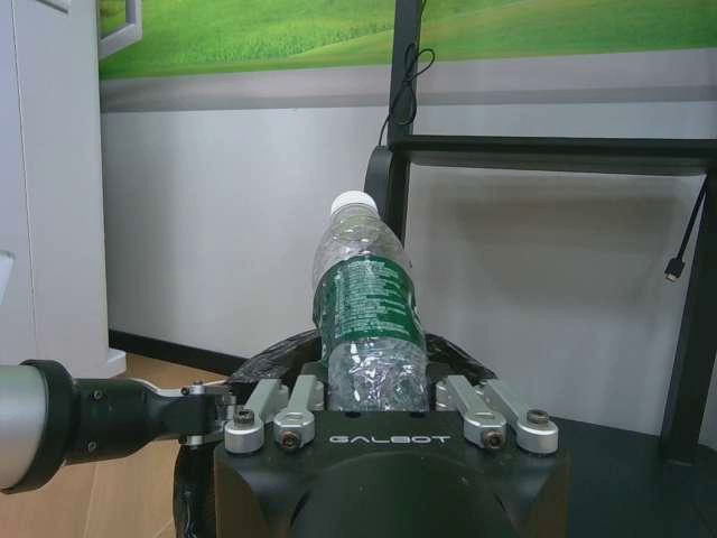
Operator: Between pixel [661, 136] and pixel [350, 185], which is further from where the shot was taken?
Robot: pixel [350, 185]
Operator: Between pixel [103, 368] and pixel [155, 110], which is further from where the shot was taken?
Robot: pixel [155, 110]
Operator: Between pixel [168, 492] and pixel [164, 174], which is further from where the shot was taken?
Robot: pixel [164, 174]
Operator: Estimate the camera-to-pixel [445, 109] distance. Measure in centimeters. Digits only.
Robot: 89.3
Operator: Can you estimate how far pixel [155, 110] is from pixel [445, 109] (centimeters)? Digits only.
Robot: 75.5
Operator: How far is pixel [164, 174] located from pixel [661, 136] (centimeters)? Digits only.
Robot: 112.0
